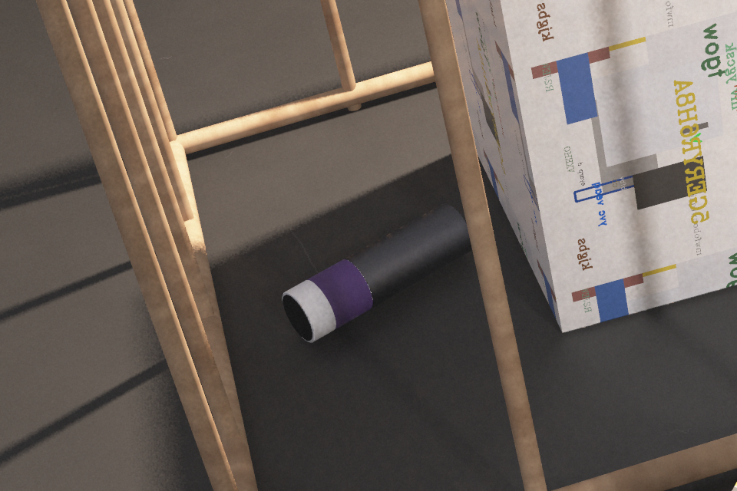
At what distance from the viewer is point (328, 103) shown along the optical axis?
48.0 centimetres

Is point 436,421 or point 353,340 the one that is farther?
point 353,340

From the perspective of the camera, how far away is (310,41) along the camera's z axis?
1.755ft

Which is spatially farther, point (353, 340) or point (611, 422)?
point (353, 340)

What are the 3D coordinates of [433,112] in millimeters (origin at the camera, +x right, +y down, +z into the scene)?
(20, -41, 472)

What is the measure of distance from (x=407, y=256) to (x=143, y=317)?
7.6cm

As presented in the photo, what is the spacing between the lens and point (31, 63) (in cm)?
57.2

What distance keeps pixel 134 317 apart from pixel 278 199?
0.199ft

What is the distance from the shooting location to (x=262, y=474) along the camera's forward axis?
34.7 centimetres

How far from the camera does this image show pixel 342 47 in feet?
1.550

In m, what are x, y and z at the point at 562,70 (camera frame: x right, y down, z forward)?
(0.041, -0.037, 0.329)

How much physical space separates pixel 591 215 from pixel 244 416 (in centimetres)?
9.4

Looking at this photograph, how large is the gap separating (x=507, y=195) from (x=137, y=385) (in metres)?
0.106

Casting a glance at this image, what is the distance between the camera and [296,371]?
0.376 m

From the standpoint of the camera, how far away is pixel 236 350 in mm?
389

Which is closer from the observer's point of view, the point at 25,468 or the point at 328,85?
the point at 25,468

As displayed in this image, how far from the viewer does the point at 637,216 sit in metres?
0.351
